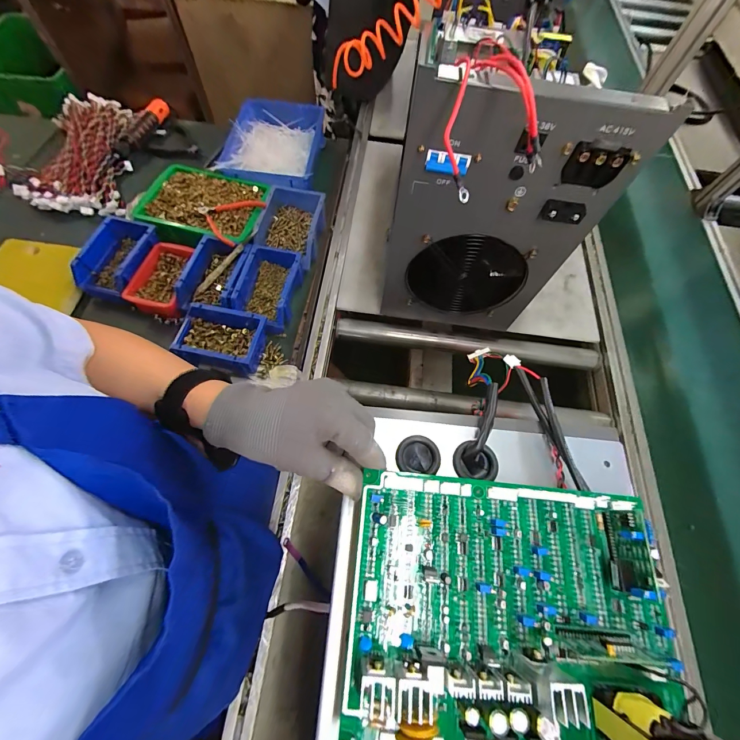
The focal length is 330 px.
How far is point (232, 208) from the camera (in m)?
0.685
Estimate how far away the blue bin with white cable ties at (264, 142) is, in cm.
82.5
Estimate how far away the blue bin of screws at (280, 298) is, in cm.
66.5
